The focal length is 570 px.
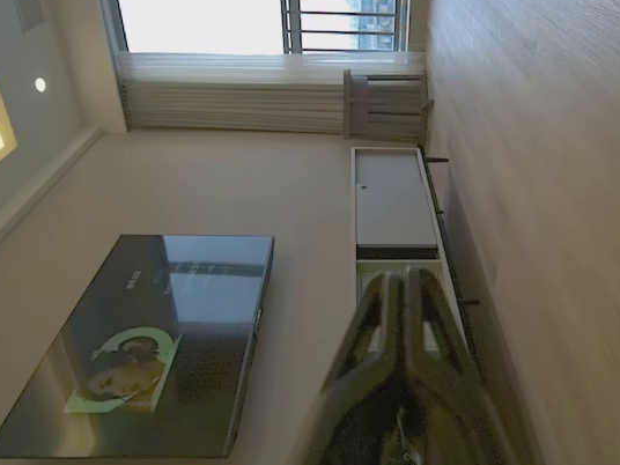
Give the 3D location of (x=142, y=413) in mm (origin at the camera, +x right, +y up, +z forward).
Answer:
(-532, -586, 2000)

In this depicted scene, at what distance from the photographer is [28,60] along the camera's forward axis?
3.857 metres

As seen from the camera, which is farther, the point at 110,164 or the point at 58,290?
the point at 110,164

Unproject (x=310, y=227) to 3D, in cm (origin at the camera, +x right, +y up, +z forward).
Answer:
(1.0, 2.8, 295.8)

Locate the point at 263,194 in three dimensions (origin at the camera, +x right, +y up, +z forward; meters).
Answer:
(-0.256, 0.216, 3.316)

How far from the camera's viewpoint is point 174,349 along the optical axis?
2229mm

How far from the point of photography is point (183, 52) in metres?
4.335

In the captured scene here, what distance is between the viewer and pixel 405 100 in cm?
356.4

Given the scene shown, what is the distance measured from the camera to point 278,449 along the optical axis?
1.924m

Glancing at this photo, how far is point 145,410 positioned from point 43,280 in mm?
1199

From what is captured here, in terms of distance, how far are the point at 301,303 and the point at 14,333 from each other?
120.6cm

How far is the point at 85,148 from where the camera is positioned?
4.143m

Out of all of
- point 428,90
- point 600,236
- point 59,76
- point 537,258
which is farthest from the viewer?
point 59,76

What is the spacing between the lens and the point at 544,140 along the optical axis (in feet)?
4.638

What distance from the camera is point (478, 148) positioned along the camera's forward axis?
2.228m

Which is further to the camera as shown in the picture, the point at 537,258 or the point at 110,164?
the point at 110,164

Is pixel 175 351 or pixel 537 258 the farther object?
pixel 175 351

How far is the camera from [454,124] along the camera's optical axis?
108.54 inches

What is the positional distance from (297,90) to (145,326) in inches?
82.45

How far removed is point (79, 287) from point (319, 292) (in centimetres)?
113.5

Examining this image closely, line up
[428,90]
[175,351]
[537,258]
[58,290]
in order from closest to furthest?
[537,258]
[175,351]
[58,290]
[428,90]

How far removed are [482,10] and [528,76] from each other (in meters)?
0.682

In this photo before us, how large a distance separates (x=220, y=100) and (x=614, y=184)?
3.396 m
